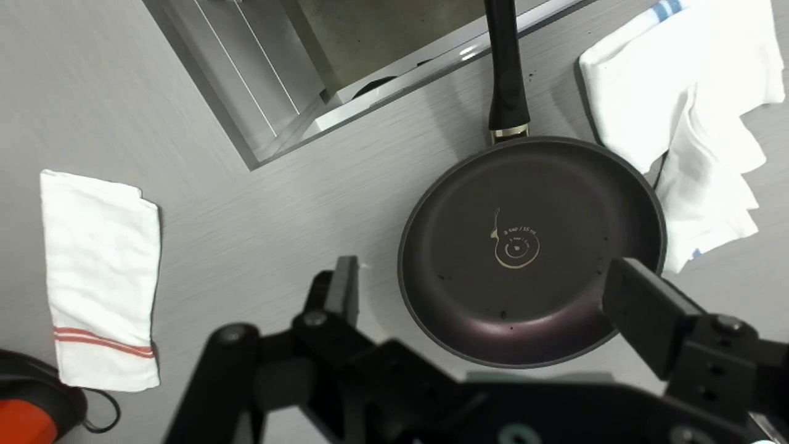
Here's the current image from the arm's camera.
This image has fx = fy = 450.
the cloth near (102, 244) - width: 0.157 metres
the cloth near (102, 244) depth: 0.611 metres
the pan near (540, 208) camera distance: 0.572 metres
